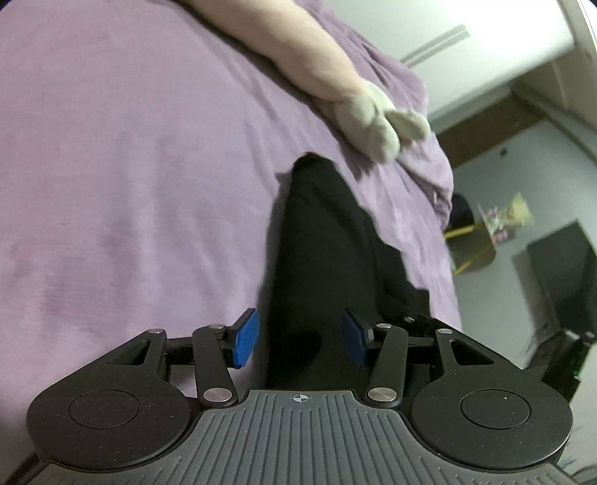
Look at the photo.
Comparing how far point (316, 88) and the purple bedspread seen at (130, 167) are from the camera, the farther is point (316, 88).
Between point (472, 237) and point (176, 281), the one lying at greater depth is point (472, 237).
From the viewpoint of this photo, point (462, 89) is 61.7 in away.
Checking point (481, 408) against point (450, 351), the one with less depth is point (481, 408).
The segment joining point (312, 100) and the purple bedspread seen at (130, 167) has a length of 16.0 in.
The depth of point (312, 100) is 18.7 in.
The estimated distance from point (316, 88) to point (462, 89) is 73.5 in.
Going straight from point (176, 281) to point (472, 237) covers 97.9 in.
